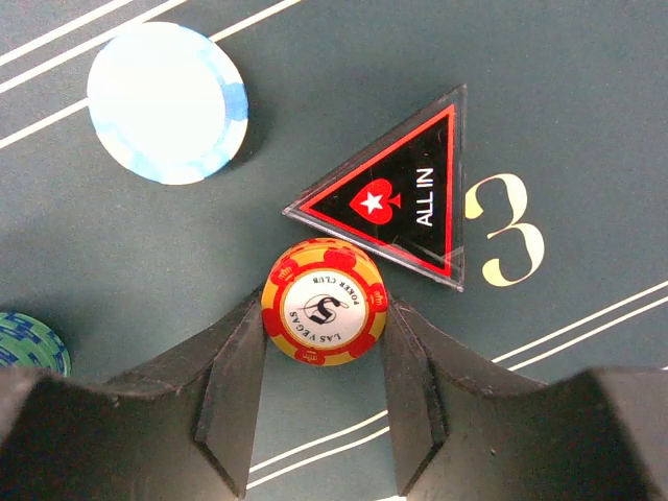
Comparing pixel x=625, y=442 and pixel x=134, y=211, the more distant object is pixel x=134, y=211.
Relative to pixel x=103, y=415, pixel x=416, y=199 is further back by 3.6 inches.
The distance between the lens and pixel x=601, y=346 is 6.8 inches.
Along the camera's viewing axis, pixel x=429, y=104 is 5.3 inches out.
From the lens, pixel x=81, y=354 is about 5.8 inches away.
